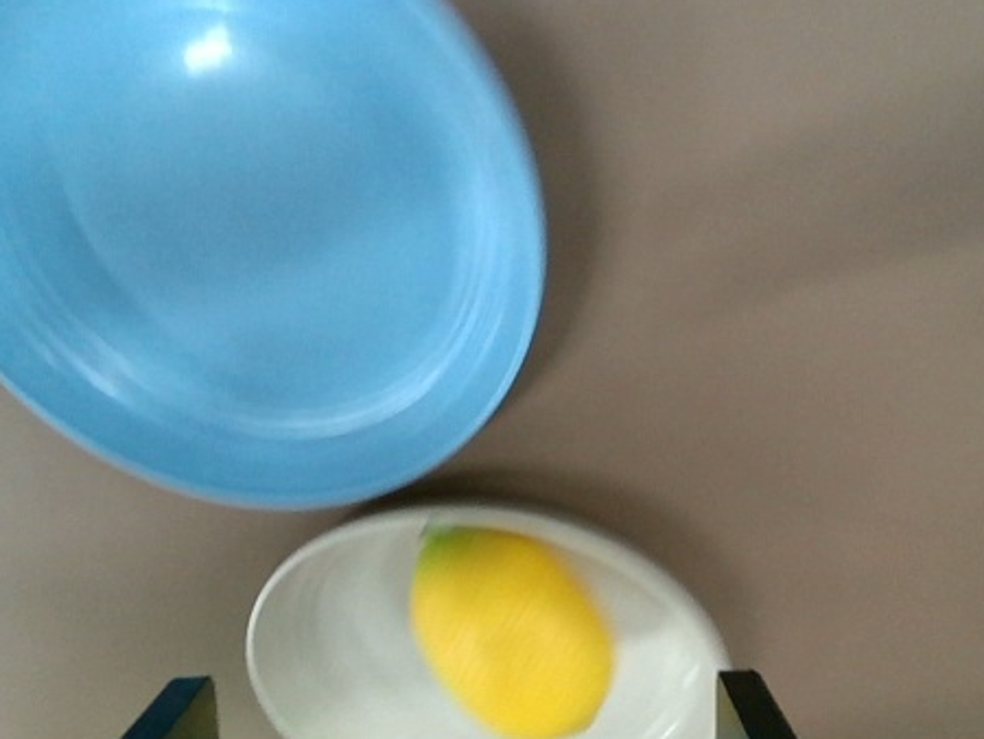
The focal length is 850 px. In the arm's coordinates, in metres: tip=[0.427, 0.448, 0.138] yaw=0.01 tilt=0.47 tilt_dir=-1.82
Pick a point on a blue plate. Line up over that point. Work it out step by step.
Blue plate: pixel (206, 165)
Where the gripper would land: (543, 332)
Gap right in the image ≈ -0.101 m
Gap up in the image ≈ 0.057 m
Image right, in the arm's axes = (cos(yaw), sin(yaw)) = (cos(0.01), sin(0.01)) = (1.000, 0.010)
Image up, in the arm's axes = (-sin(yaw), cos(yaw)) = (-0.010, 1.000)
Move = gap right * image right + gap up * image up = -0.101 * (1.000, 0.010) + 0.057 * (-0.010, 1.000) = (-0.102, 0.056) m
Target = tip + move = (0.427, 0.448) + (-0.102, 0.056) = (0.325, 0.504) m
Distance to move = sqrt((-0.102)^2 + 0.056^2) = 0.116 m
Already lined up (within 0.02 m)? 0.116 >= 0.02, so no
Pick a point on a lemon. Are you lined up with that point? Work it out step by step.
Lemon: pixel (512, 635)
Where the gripper would land: (543, 332)
Gap right in the image ≈ -0.006 m
Gap up in the image ≈ -0.096 m
Image right, in the arm's axes = (cos(yaw), sin(yaw)) = (cos(0.01), sin(0.01)) = (1.000, 0.010)
Image up, in the arm's axes = (-sin(yaw), cos(yaw)) = (-0.010, 1.000)
Move = gap right * image right + gap up * image up = -0.006 * (1.000, 0.010) + (-0.096) * (-0.010, 1.000) = (-0.005, -0.096) m
Target = tip + move = (0.427, 0.448) + (-0.005, -0.096) = (0.422, 0.352) m
Distance to move = sqrt((-0.005)^2 + (-0.096)^2) = 0.096 m
Lined up (within 0.02 m)? 0.096 >= 0.02, so no
